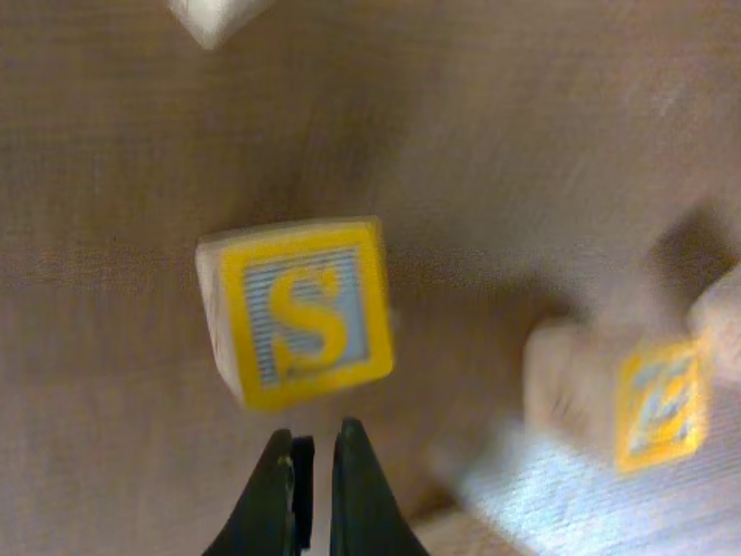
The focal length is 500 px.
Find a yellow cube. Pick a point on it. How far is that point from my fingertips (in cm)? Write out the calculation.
Where the fingertips would meet: at (298, 456), depth ~ 9.5 cm
Yellow cube: at (290, 275), depth ~ 8.9 cm
Ahead = object depth - fingertip depth = 8.9 - 9.5 = -0.6 cm
Right of the fingertips ~ -0.1 cm
Down from the fingertips ~ -3.4 cm
Straight-line distance = sqrt(ahead**2 + right**2 + down**2) = sqrt((-0.6)**2 + (-0.1)**2 + (-3.4)**2) = 3.5 cm
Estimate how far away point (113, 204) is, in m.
0.109
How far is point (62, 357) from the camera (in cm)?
10.8
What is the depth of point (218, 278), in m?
0.091
